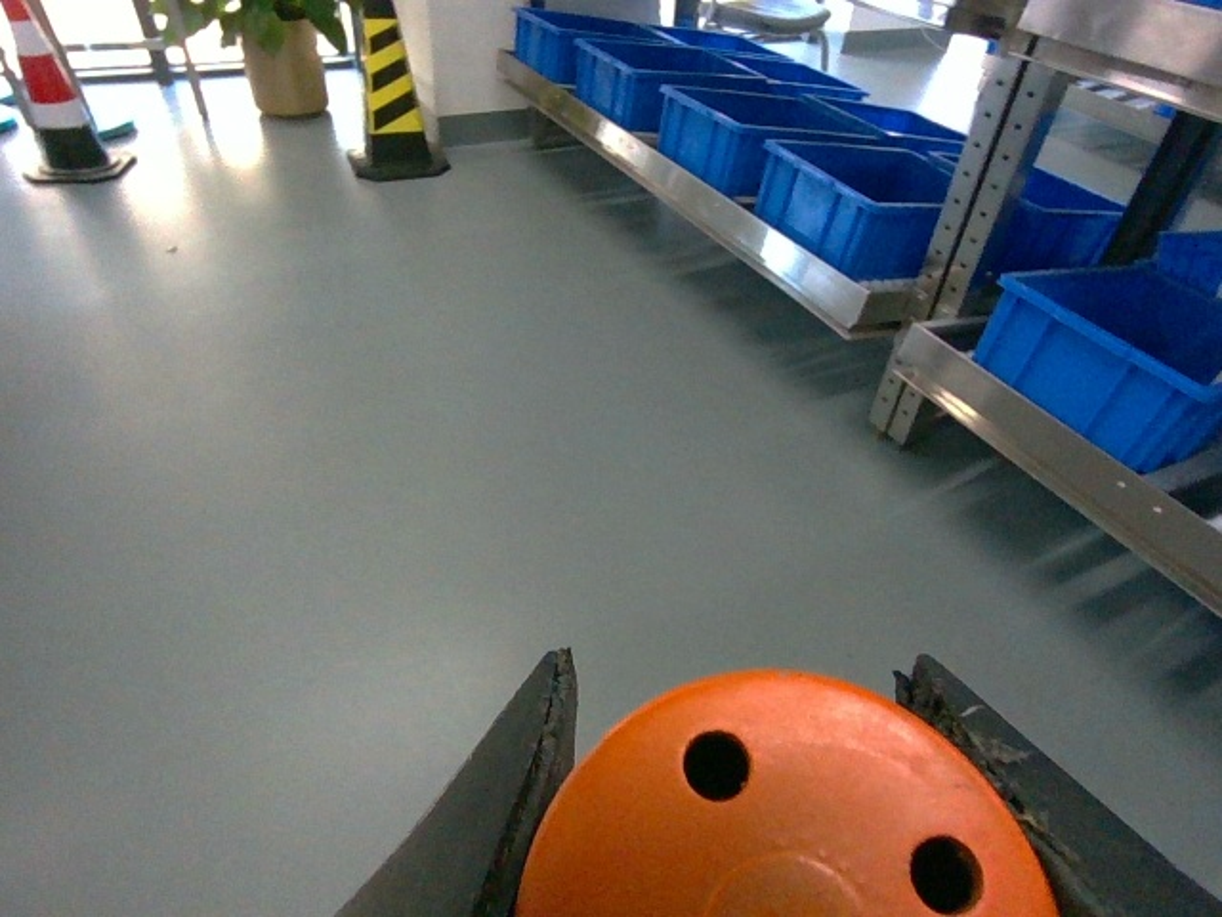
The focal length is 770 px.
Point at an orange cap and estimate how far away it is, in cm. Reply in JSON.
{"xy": [795, 812], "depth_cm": 6.5}
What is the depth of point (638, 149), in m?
2.10
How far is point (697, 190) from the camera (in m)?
1.90
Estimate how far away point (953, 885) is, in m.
0.07
